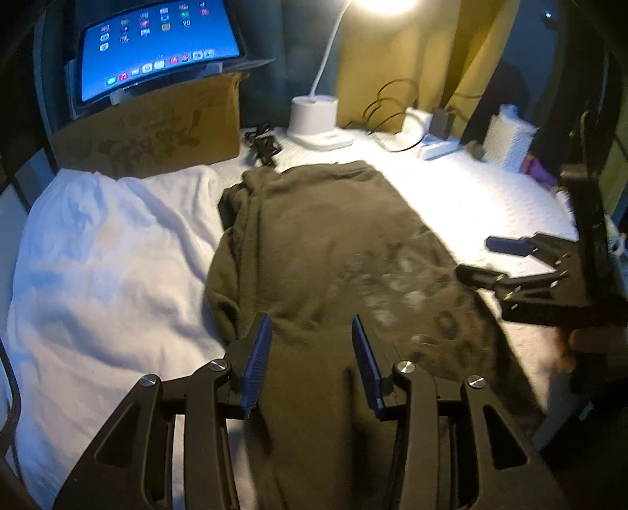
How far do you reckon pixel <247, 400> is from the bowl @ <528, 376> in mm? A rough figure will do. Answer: No bowl in this image
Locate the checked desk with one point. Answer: No checked desk in this image
Point to the cardboard box. Answer: <157, 133>
What's the distance from my viewpoint to the olive-green garment @ <325, 251> in mm? A rough figure will do. Answer: 170
Which is closer to where the photo was taken from, pixel <175, 181> or pixel <220, 156>? Answer: pixel <175, 181>
Give me the depth of pixel <461, 85>. Give it in mm. A rough figure will do. Answer: 339
